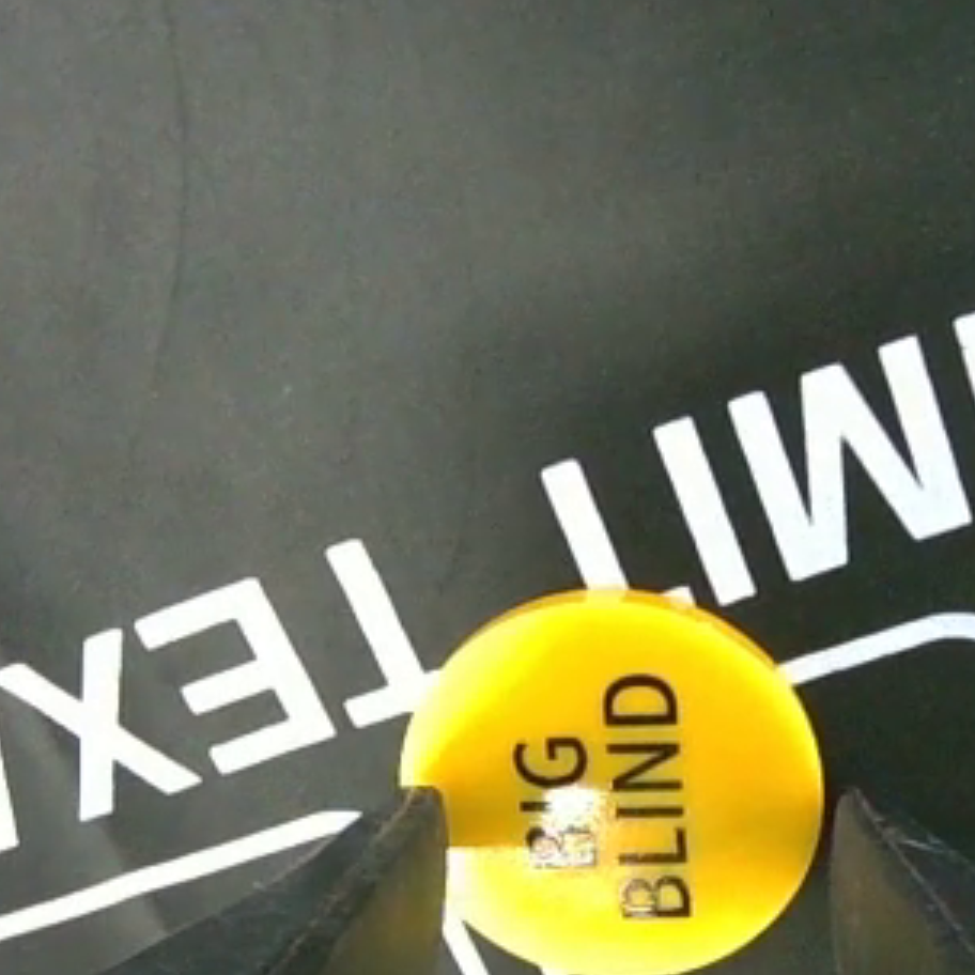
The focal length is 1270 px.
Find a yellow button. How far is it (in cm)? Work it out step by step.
Pixel: (617, 748)
Opposite edges: (548, 600), (689, 969)
Span in the image = √((689 - 548)² + (969 - 600)²) = 395 px
True span ≈ 4.9 cm
Depth = focal length × true span / span in the image = 1270 × 4.9 / 395 = 15.8 cm
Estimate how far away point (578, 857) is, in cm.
15.0
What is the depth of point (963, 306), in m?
0.131
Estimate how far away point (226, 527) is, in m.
0.145
